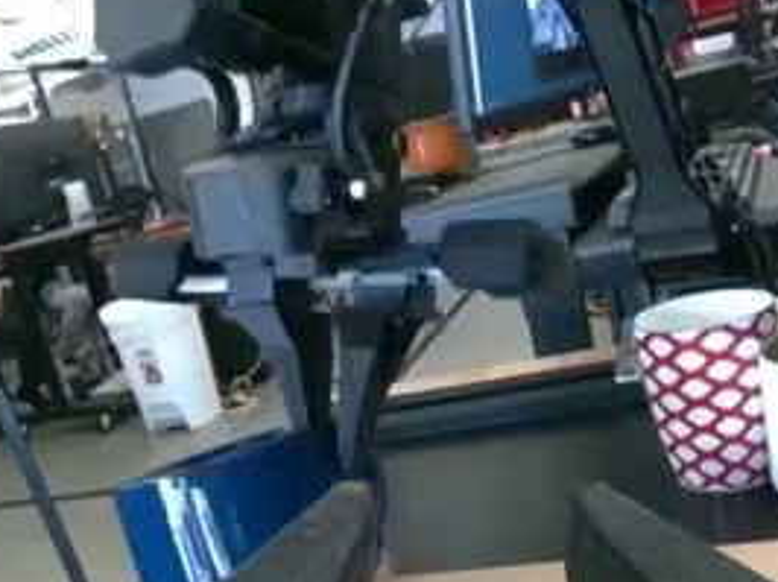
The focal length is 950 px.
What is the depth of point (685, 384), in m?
0.54
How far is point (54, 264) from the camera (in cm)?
421.7
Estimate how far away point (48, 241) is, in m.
4.14
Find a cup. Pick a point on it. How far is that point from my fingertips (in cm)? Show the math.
Where the fingertips would meet: at (473, 522), depth ≈ 11.0 cm
Cup: at (706, 331), depth ≈ 52.6 cm
Forward = object depth - fingertip depth = 52.6 - 11.0 = 41.6 cm
Right of the fingertips ≈ 16.8 cm
Down from the fingertips ≈ -3.3 cm
Distance = sqrt(forward^2 + right^2 + down^2) = sqrt(41.6^2 + 16.8^2 + (-3.3)^2) = 45.0 cm
